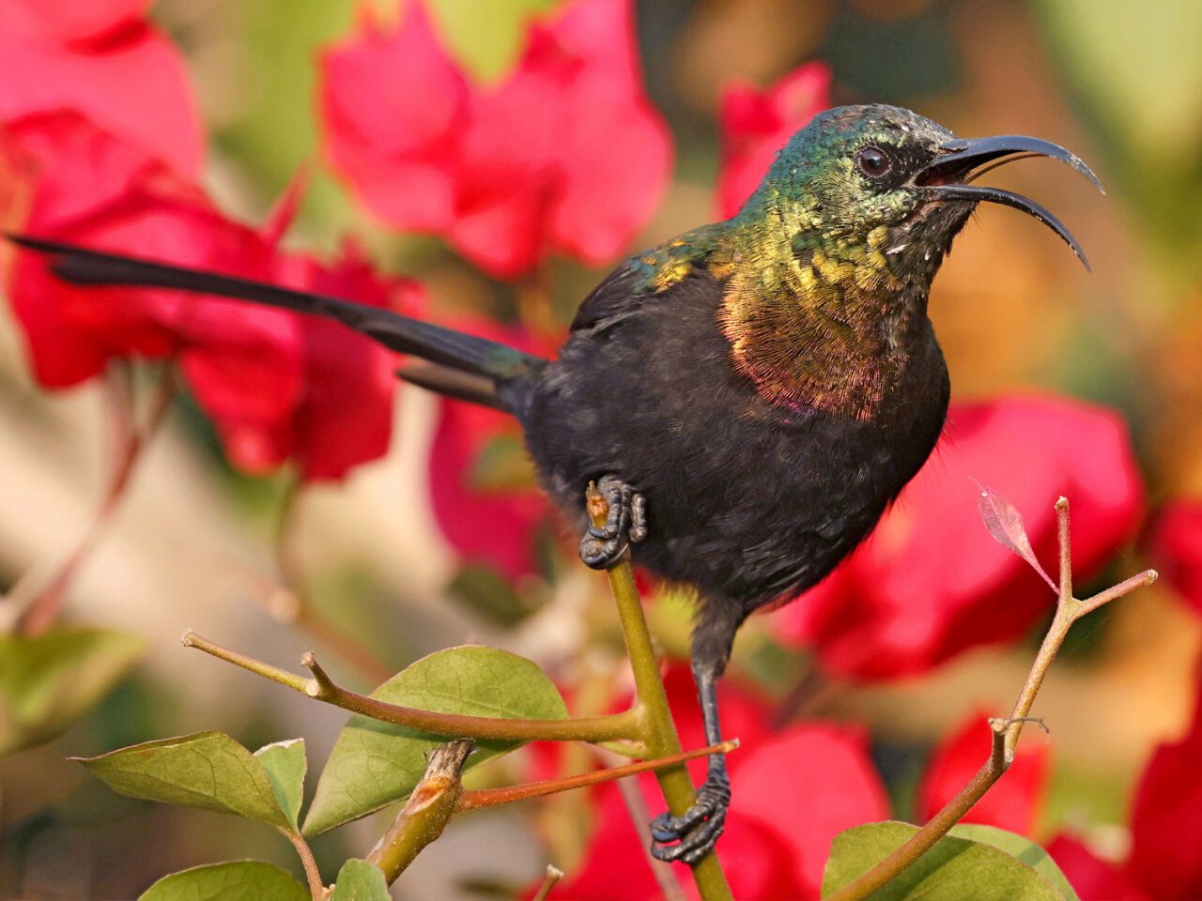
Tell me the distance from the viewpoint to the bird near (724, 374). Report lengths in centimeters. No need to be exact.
39
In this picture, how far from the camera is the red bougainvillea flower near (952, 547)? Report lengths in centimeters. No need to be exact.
42
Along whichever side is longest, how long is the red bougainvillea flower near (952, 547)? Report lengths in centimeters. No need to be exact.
7
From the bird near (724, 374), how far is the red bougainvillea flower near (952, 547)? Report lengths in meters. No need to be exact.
0.06
